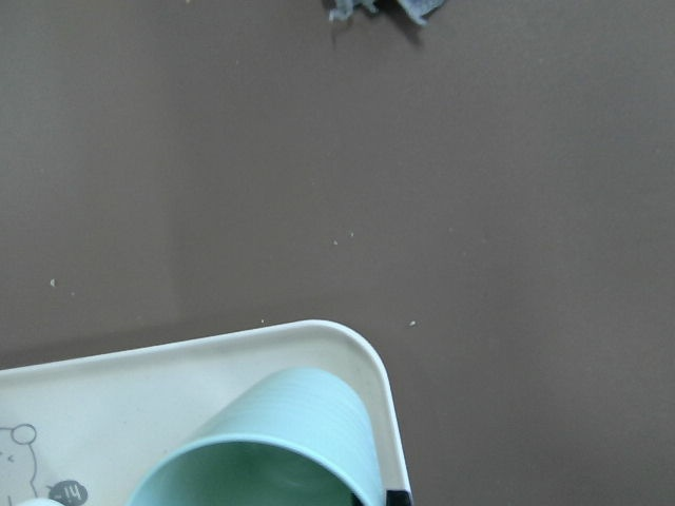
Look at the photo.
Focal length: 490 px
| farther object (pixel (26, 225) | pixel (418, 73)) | pixel (26, 225) |
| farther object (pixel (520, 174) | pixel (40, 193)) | pixel (40, 193) |
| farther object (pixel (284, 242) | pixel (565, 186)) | pixel (284, 242) |
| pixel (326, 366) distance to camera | 0.241 m |
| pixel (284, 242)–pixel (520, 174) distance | 0.116 m |
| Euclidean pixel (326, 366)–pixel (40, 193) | 0.195 m |
